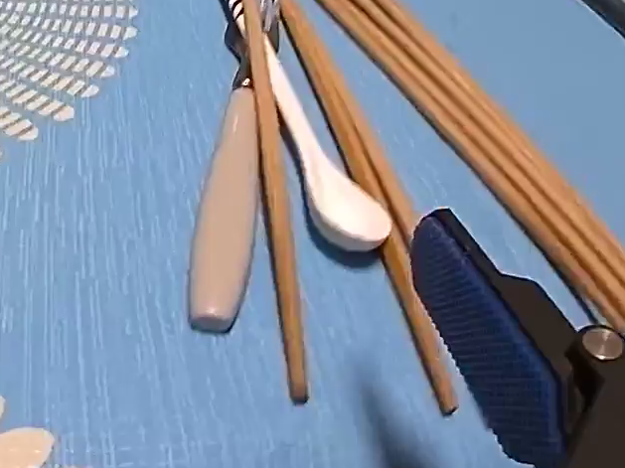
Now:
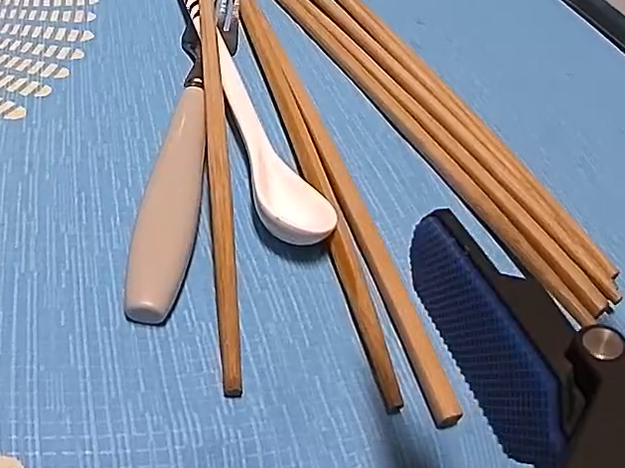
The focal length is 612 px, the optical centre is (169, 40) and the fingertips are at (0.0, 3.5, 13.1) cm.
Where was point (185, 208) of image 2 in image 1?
[243, 213]
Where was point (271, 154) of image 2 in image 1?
[321, 158]
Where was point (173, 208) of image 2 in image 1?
[232, 213]
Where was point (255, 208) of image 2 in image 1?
[310, 213]
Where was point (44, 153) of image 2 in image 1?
[96, 155]
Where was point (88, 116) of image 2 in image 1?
[138, 117]
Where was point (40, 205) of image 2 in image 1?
[96, 209]
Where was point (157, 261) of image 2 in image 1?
[220, 268]
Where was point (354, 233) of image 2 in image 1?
[403, 238]
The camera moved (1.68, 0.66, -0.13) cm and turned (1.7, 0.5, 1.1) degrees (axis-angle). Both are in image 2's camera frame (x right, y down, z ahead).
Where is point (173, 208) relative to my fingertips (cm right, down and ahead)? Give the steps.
Same point in image 1: (232, 213)
Lens distortion: small
Without the rotation = (232, 213) rotated by (-1.7, -0.5, -1.1) degrees = (231, 231)
Shift in x = 231 - 173 = 58 px
Pixels from centre = 231 - 169 = 62 px
Depth = (focal length * move right - pixels from centre * move ahead) / shift = (612 * 1.68 - 62 * (-0.13)) / 58 = (1028.16 - (-8.06)) / 58 = 1036.22 / 58 = 17.9 cm
Right of the camera = (x - centre x) * depth / focal length = (173 - 169) * 17.9 / 612 = 0.1 cm
Down from the camera = (y - centre y) * depth / focal length = (208 - 40) * 17.9 / 612 = 4.9 cm
From the fingertips = (right, down, depth) - fingertips = (0.1, 4.9, 17.9) - (0.0, 3.5, 13.1) = (0.1, 1.4, 4.8) cm
Is that point where the fingertips would close? no
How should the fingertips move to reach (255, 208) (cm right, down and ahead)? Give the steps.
Same point in image 1: (310, 213)
Lens distortion: too large to triangulate
Depth: about 17.6 cm
Right of the camera: about 2.6 cm
Down from the camera: about 5.0 cm
From the fingertips = (right, down, depth) - fingertips = (2.6, 5.0, 17.6) - (0.0, 3.5, 13.1) = (2.6, 1.5, 4.5) cm
Is that point where the fingertips would close? no
